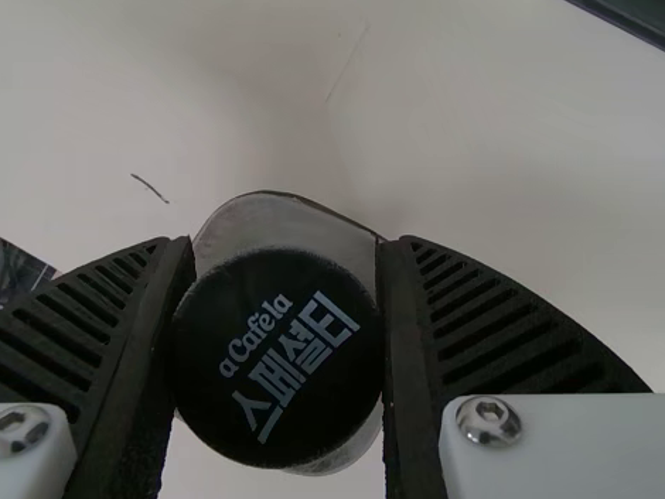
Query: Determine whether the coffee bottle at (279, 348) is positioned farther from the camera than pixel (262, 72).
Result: no
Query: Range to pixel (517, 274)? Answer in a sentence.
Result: The camera sees pixel (517, 274) at a depth of 26.2 cm.
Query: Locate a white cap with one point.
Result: I can't tell, because I don't see any white cap.
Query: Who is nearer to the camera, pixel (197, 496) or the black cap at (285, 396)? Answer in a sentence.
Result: Of the two, pixel (197, 496) and the black cap at (285, 396), the one nearest the camera is the black cap at (285, 396).
